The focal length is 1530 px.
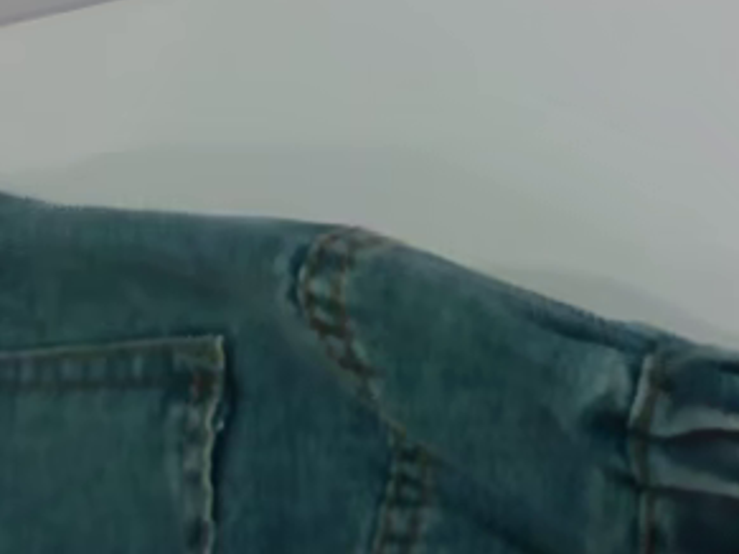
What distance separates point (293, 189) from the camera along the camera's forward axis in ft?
1.247

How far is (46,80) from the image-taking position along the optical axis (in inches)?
18.15

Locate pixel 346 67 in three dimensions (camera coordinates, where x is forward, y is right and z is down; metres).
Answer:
(0.396, -0.006, -0.053)

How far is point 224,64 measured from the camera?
42.2 cm

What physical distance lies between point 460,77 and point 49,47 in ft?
0.509

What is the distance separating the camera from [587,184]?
336 mm

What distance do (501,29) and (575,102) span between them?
3.5 centimetres

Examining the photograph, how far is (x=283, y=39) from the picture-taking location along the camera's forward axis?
41.5 cm

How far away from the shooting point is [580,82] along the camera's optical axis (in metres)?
0.353

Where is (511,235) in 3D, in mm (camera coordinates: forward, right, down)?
(338, 31, -9)

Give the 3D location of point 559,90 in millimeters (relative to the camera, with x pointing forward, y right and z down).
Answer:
(355, 44, -43)

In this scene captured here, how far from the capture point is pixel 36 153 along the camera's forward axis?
1.452 ft

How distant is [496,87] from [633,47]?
3.4cm

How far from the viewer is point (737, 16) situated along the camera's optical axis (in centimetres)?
34.1

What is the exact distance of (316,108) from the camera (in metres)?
0.392

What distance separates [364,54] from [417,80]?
22 millimetres
